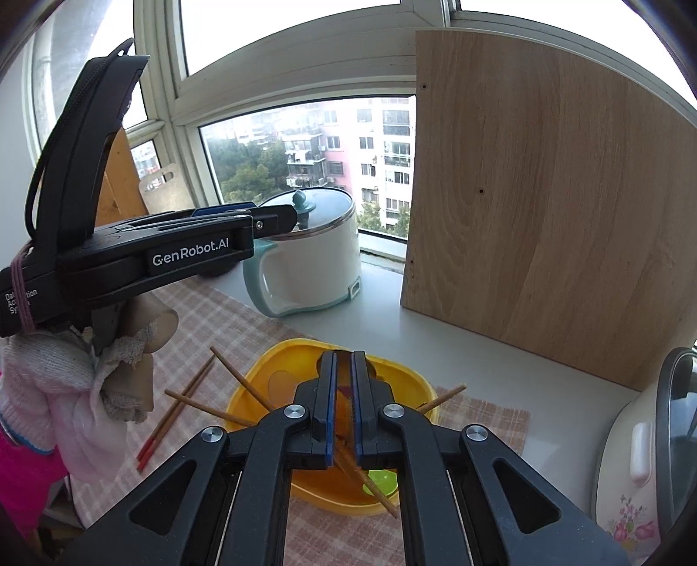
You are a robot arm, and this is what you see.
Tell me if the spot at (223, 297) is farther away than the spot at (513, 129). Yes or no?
yes
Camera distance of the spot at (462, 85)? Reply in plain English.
The z-distance from the camera to the spot at (462, 85) is 215 millimeters.
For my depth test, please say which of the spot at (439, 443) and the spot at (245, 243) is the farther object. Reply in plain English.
For the spot at (439, 443) versus the spot at (245, 243), the deeper object is the spot at (245, 243).
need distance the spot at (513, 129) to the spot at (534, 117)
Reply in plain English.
distance from the spot at (513, 129) to the spot at (534, 117) is roughly 31 millimeters
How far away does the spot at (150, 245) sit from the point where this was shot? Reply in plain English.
Relative to the camera, the spot at (150, 245) sits at a depth of 72 millimeters.
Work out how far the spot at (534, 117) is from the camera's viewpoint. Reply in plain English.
The camera sees the spot at (534, 117) at a depth of 189 millimeters.
